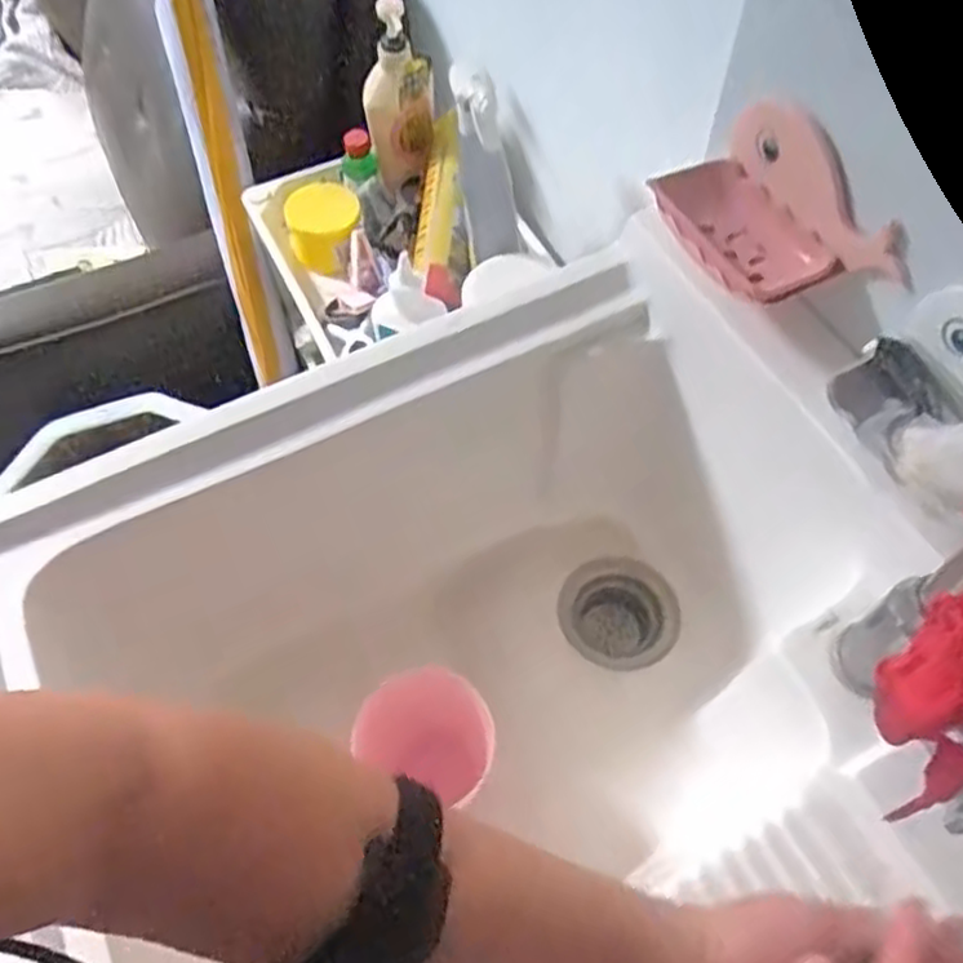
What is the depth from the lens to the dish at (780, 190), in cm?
54.4
